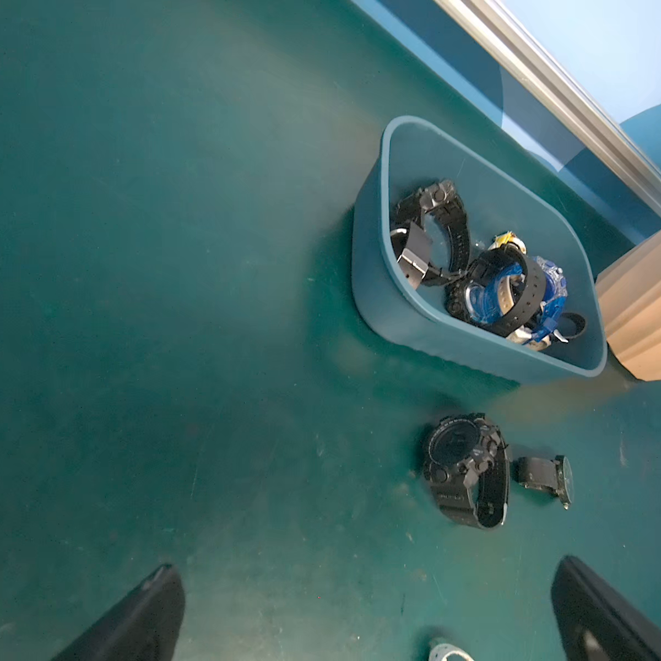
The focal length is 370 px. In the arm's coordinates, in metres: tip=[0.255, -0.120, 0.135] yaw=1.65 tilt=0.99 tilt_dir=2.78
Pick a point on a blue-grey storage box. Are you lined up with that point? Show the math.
Blue-grey storage box: pixel (423, 157)
Going straight down, the gripper lands at: (240, 531)
Error right in the image ~ 0.096 m
Error up in the image ~ 0.250 m
Image right, in the arm's axes = (cos(yaw), sin(yaw)) = (cos(1.65), sin(1.65)) = (-0.079, 0.997)
Image up, in the arm's axes = (-sin(yaw), cos(yaw)) = (-0.997, -0.079)
Move = error right * image right + error up * image up = 0.096 * (-0.079, 0.997) + 0.250 * (-0.997, -0.079) = (-0.257, 0.076) m
New position = tip + move = (0.255, -0.120) + (-0.257, 0.076) = (-0.002, -0.044) m
Length of the move = sqrt((-0.257)**2 + 0.076**2) = 0.268 m
Lined up (within 0.02 m)? 0.268 >= 0.02, so no
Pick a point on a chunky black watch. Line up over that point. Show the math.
Chunky black watch: pixel (467, 460)
Going straight down, the gripper lands at: (240, 531)
Error right in the image ~ 0.122 m
Error up in the image ~ 0.035 m
Image right, in the arm's axes = (cos(yaw), sin(yaw)) = (cos(1.65), sin(1.65)) = (-0.079, 0.997)
Image up, in the arm's axes = (-sin(yaw), cos(yaw)) = (-0.997, -0.079)
Move = error right * image right + error up * image up = 0.122 * (-0.079, 0.997) + 0.035 * (-0.997, -0.079) = (-0.045, 0.119) m
New position = tip + move = (0.255, -0.120) + (-0.045, 0.119) = (0.210, -0.001) m
Length of the move = sqrt((-0.045)**2 + 0.119**2) = 0.127 m
Lined up before the move (within 0.02 m)? 0.127 >= 0.02, so no
